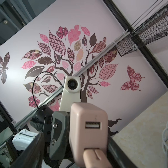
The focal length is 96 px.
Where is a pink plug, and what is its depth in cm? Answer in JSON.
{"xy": [95, 160], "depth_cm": 6.3}
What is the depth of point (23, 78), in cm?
69.4
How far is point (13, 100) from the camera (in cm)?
69.2
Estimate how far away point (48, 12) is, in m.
0.699
